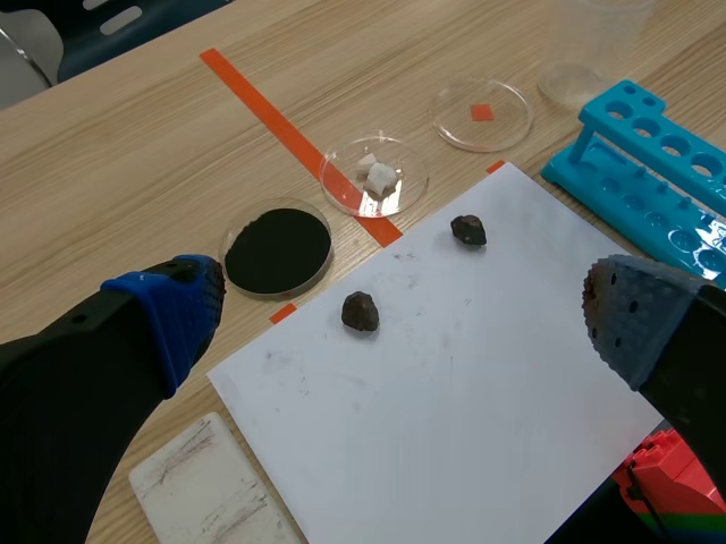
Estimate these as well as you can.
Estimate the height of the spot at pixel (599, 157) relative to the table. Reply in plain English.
Its height is 2.0 centimetres.
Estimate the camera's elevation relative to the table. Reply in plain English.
It's 29.8 centimetres up.
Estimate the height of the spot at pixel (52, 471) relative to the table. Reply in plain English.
It's 22.9 centimetres up.
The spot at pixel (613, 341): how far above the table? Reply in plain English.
It's 20.2 centimetres up.
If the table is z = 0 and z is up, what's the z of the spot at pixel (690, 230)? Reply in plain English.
Its height is 2.3 centimetres.
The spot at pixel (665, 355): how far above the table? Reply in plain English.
It's 21.3 centimetres up.
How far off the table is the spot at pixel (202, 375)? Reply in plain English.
It's 0.0 centimetres up.
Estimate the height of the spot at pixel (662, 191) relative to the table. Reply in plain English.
Its height is 2.1 centimetres.
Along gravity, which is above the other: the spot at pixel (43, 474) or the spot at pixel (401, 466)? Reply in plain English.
It's the spot at pixel (43, 474).
